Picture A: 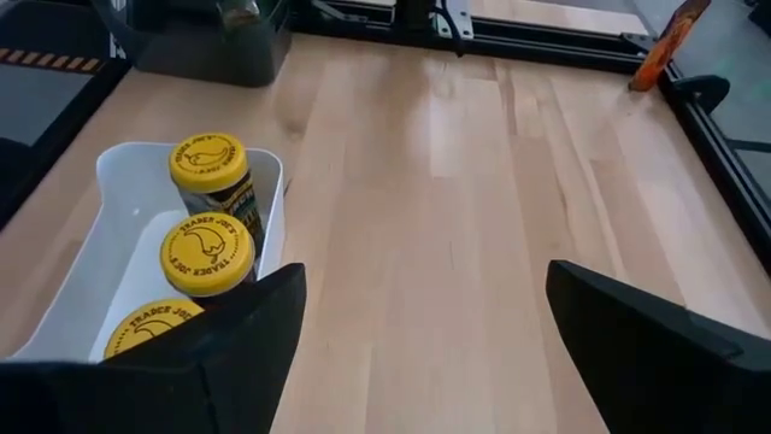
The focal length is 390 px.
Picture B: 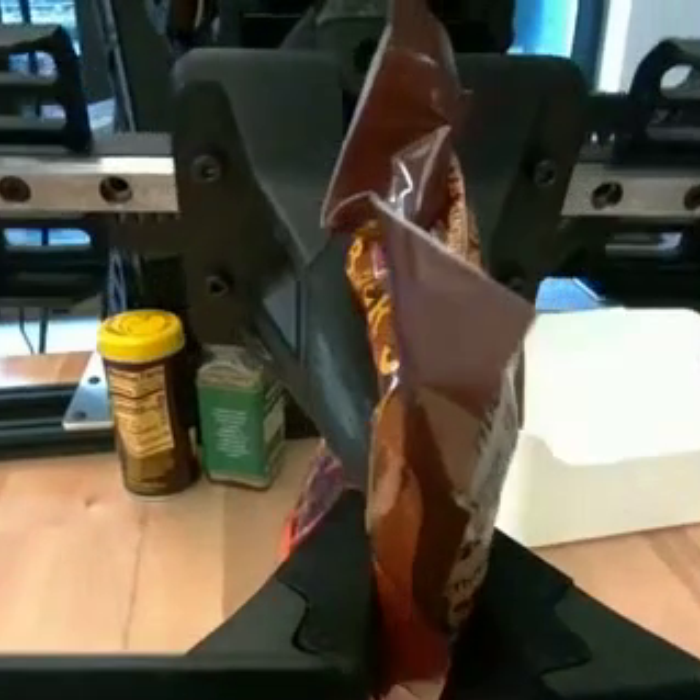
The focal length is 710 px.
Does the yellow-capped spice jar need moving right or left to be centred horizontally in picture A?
Right
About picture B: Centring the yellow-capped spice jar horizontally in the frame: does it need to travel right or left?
Right
